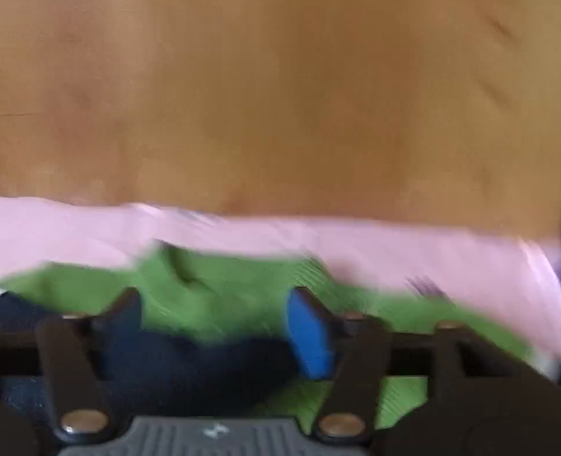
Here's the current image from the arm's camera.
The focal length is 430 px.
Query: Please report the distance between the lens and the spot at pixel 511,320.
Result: About 28 cm
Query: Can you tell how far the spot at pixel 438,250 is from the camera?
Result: About 34 cm
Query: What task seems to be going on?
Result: A gripper seems to be handling pieces of fabric on a wooden surface.
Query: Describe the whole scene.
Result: A black and grey gripper reaches in from the bottom of the view, over green and dark navy fabric. Beneath the fabric is a pink sheet, with a brown wooden surface beyond it. The picture is somewhat blurry.
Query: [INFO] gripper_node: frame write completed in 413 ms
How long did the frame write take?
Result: 413 ms
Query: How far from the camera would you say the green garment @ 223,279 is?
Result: About 29 cm
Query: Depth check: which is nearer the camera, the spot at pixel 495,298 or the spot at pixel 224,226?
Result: The spot at pixel 495,298
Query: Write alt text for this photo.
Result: Blurry close-up of a gripper over green and navy fabric on a pink sheet, with a wooden surface behind.
